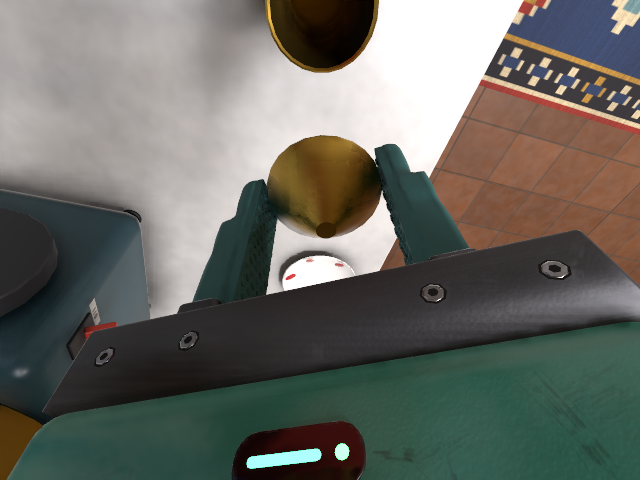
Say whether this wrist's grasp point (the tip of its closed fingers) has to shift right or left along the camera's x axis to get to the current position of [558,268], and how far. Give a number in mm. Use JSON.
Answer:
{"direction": "right", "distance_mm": 40}

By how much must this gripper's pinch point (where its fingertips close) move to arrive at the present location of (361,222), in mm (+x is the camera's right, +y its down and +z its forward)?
(18, 19, -3)

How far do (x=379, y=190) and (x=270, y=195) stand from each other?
4.8cm

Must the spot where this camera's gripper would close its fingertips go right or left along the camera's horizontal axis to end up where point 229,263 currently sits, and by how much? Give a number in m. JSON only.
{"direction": "left", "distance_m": 0.031}

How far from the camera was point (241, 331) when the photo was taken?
6.5 cm

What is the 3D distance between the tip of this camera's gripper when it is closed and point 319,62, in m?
0.067

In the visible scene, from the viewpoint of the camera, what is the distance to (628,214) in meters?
1.490

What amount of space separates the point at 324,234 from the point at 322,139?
0.038 meters

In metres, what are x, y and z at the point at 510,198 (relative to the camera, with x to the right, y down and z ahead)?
(0.848, -0.185, 1.422)

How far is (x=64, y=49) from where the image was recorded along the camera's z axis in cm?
29.4

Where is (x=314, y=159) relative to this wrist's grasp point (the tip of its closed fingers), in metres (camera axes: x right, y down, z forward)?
(-0.004, -0.005, -0.024)

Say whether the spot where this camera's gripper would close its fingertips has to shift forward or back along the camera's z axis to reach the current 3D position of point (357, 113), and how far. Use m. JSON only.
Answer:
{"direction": "forward", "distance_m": 0.185}

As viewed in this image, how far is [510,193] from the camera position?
1405 mm

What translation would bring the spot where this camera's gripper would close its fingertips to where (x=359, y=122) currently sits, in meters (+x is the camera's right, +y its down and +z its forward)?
(0.041, -0.098, 0.191)

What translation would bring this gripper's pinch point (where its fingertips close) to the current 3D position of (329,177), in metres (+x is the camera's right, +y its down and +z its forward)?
(0.002, 0.003, -0.025)

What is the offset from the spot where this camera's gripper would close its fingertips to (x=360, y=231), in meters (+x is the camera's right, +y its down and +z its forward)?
(0.054, 0.016, 0.285)

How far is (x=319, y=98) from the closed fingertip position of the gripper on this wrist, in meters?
0.210

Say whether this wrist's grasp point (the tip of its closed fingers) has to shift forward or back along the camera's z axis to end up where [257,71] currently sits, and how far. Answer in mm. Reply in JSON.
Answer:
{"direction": "forward", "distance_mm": 158}

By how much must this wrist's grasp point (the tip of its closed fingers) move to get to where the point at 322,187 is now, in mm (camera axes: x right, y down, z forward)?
(0, 7, -26)

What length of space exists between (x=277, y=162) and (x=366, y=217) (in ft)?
0.153
